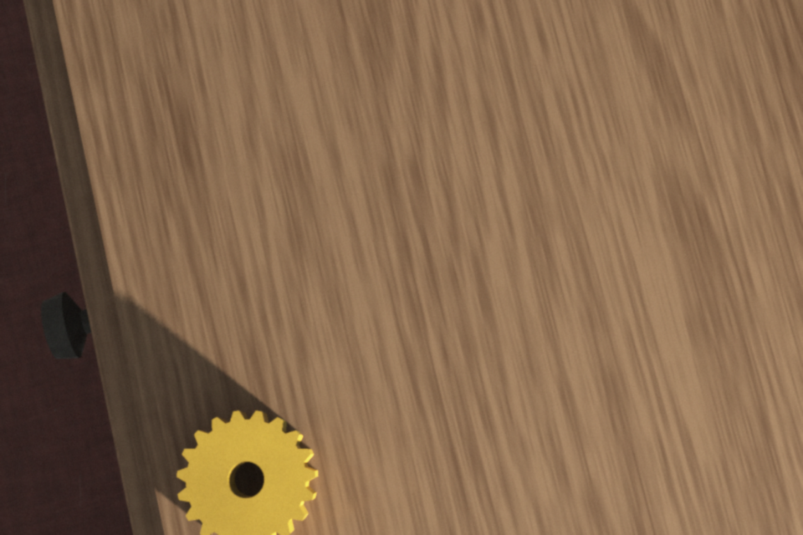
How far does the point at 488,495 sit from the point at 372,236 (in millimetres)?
99

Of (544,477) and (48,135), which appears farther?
(48,135)

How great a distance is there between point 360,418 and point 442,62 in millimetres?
132

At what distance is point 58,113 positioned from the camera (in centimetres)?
46.2

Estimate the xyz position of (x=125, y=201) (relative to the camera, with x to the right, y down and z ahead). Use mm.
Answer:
(-98, -24, 450)

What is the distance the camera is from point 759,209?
1.494 ft

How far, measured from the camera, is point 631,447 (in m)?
0.442

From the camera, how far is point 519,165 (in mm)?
456

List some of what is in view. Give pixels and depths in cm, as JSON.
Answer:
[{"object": "gear", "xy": [223, 464], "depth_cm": 41.7}]

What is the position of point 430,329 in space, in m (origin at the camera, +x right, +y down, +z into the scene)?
(0.010, 0.022, 0.446)

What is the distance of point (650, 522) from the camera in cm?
43.8

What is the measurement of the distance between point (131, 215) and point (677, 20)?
21.1 centimetres

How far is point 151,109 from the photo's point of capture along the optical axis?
0.455 metres

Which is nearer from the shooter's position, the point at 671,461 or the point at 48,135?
the point at 671,461

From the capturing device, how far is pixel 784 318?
0.450 metres

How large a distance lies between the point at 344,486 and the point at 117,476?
310 millimetres

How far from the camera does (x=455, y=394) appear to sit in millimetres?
443
